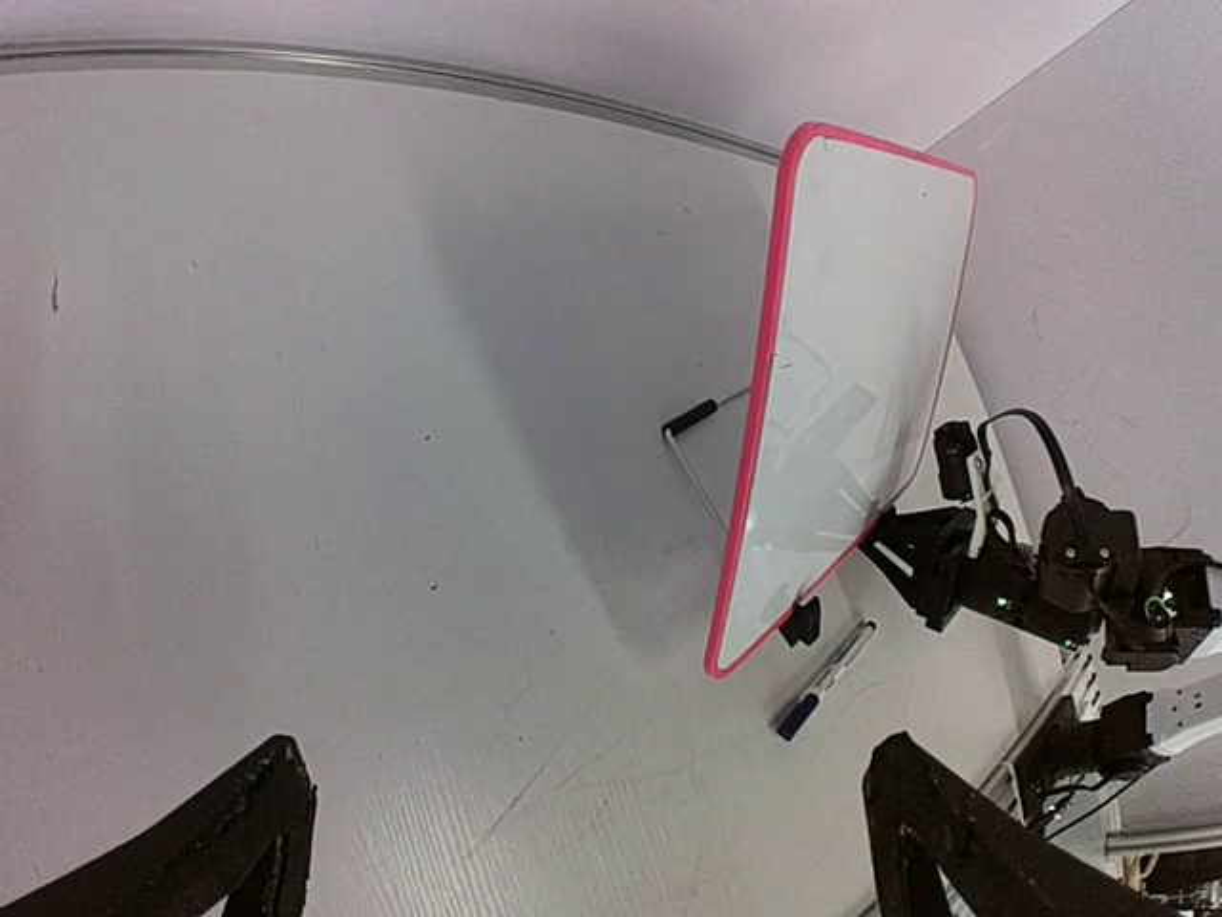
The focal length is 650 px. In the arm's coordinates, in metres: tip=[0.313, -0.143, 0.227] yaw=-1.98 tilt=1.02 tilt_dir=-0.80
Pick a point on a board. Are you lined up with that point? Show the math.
Board: pixel (842, 383)
Spot straight below the gripper: (342, 745)
Offset right in the picture ≈ 0.187 m
Offset up in the picture ≈ 0.170 m
Picture right, in the arm's axes = (cos(yaw), sin(yaw)) = (cos(-1.98), sin(-1.98)) = (-0.398, -0.917)
Picture up, in the arm's axes = (-sin(yaw), cos(yaw)) = (0.917, -0.398)
Move = offset right * picture right + offset up * picture up = 0.187 * (-0.398, -0.917) + 0.170 * (0.917, -0.398) = (0.081, -0.239) m
New position = tip + move = (0.313, -0.143) + (0.081, -0.239) = (0.394, -0.382) m
Distance to move = sqrt(0.081^2 + (-0.239)^2) = 0.252 m
Lined up (within 0.02 m)? 0.252 >= 0.02, so no
